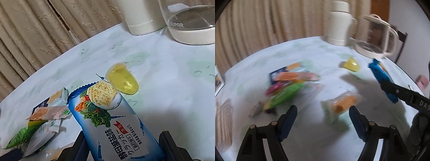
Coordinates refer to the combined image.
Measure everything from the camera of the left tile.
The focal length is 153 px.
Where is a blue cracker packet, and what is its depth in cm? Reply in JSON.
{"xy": [115, 129], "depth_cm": 10.5}
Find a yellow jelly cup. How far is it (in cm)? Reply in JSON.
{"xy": [123, 79], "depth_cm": 22.0}
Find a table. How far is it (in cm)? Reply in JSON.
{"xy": [212, 100], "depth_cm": 14.9}
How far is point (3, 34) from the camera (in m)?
0.720
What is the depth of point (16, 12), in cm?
72.1
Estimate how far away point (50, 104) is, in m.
0.300
